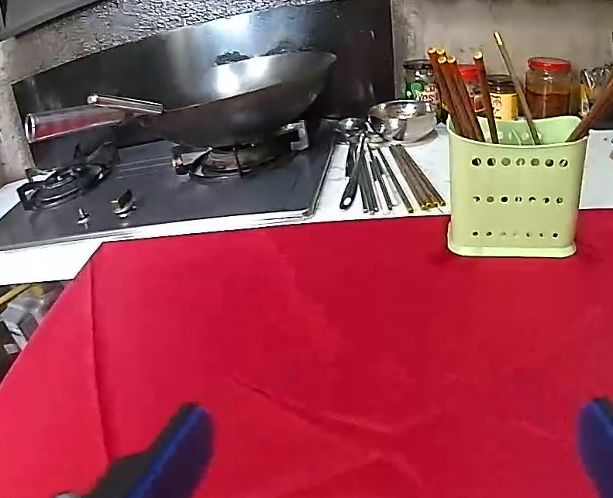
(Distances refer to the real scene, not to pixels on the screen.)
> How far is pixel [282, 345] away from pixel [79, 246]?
roughly 0.435 m
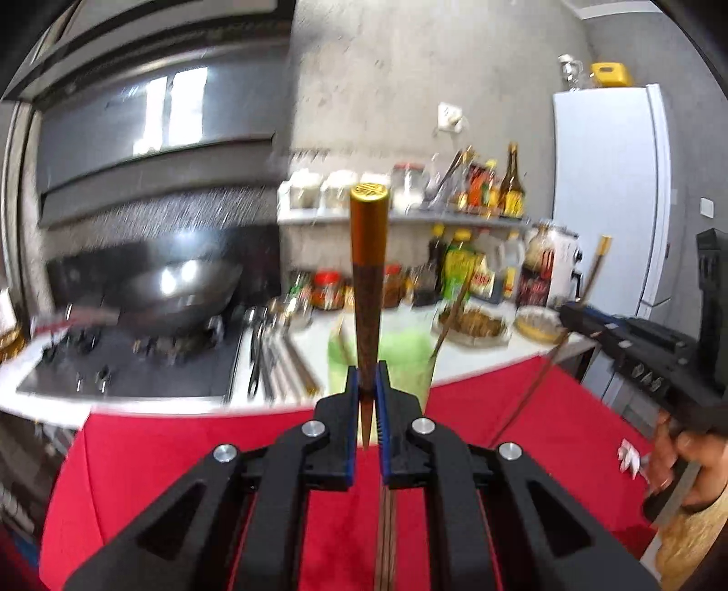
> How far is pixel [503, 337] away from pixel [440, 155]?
roughly 0.586 m
